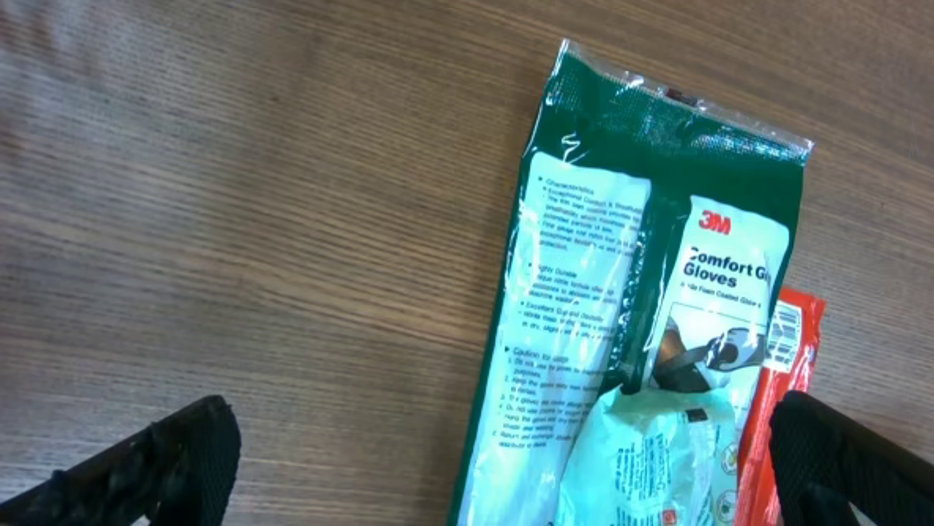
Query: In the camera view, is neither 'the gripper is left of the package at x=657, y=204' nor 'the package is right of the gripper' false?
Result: yes
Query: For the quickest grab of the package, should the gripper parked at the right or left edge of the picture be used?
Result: right
